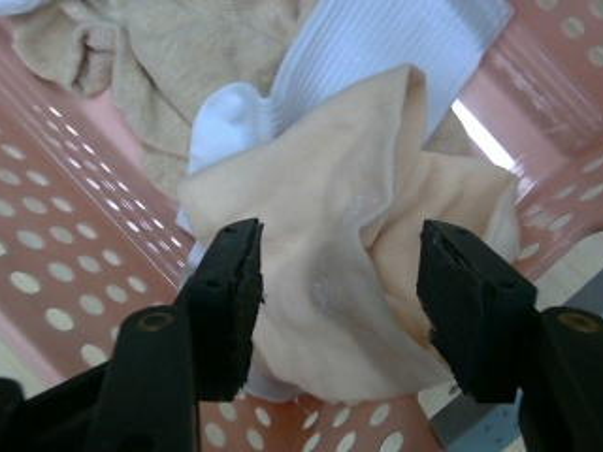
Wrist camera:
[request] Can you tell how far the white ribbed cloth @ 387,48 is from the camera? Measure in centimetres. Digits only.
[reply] 16.7
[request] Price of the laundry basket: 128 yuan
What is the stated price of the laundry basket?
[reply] The stated price of the laundry basket is 128 yuan.
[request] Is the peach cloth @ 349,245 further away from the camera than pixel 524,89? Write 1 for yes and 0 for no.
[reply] 0
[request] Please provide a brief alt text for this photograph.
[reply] A robotic gripper is positioned over fabric items in a perforated basket.
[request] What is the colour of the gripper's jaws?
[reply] Black
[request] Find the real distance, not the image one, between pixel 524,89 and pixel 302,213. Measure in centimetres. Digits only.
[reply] 11.4
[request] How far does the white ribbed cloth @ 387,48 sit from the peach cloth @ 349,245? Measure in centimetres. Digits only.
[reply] 9.0
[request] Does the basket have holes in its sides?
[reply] Yes, it does.
